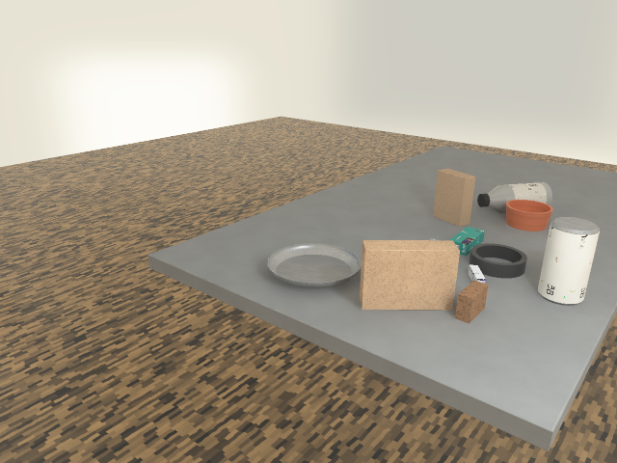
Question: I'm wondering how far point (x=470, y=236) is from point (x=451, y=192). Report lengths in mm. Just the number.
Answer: 145

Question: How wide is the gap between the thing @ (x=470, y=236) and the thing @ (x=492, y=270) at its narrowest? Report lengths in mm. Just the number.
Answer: 13

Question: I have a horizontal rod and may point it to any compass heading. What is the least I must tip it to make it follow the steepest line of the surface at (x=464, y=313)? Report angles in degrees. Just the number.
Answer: 90

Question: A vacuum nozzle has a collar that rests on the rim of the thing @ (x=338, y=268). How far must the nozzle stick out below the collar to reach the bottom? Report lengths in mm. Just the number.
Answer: 15

